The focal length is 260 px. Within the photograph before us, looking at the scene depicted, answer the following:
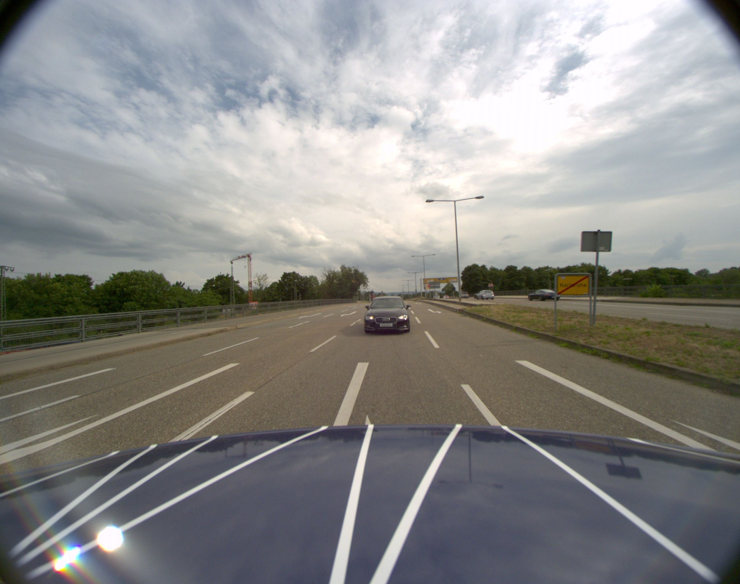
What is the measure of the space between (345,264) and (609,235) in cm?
6441

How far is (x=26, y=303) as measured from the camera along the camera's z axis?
5415 centimetres

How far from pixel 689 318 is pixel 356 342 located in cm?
1293

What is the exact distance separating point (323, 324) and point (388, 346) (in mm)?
7498

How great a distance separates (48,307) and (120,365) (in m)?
78.7

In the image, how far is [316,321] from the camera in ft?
55.5

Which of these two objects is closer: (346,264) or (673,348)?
(673,348)

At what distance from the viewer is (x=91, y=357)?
26.2 ft

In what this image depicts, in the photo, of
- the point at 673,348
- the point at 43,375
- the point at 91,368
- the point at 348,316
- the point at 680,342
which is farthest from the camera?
the point at 348,316

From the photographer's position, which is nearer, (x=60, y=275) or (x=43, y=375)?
(x=43, y=375)

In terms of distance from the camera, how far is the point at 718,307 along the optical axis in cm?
1543

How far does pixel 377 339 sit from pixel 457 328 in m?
3.97

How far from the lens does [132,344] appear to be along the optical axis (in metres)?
10.1

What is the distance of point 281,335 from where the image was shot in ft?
38.1

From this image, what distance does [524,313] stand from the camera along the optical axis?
12.7 m

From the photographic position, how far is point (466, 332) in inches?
396

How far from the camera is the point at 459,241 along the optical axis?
25.5m

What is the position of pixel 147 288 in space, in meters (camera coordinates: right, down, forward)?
(-54.30, -1.61, 63.02)

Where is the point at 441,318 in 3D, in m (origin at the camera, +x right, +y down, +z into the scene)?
(4.16, 1.38, 15.42)

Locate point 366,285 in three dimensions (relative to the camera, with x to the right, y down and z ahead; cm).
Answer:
(-144, -268, 7185)

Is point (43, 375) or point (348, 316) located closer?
point (43, 375)

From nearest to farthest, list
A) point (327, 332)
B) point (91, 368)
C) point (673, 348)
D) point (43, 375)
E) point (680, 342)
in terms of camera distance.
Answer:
point (673, 348) → point (680, 342) → point (43, 375) → point (91, 368) → point (327, 332)

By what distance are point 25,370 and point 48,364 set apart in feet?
1.92
